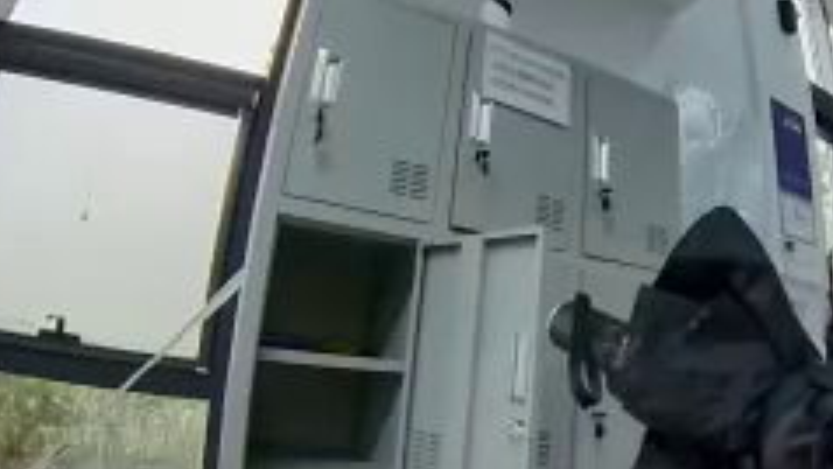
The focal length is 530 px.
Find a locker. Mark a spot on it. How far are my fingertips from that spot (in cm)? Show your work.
Where the fingertips would meet: pixel (506, 468), depth ≈ 11.0 cm
Locker: pixel (379, 61), depth ≈ 92.1 cm
Forward = object depth − fingertip depth = 92.1 − 11.0 = 81.1 cm
Right of the fingertips ≈ -17.0 cm
Down from the fingertips ≈ -35.1 cm
Total distance = √(forward² + right² + down²) = √(81.1² + (-17.0)² + (-35.1)²) = 90.0 cm
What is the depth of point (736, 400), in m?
0.188
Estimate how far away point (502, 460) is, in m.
0.684
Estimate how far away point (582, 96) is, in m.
1.111
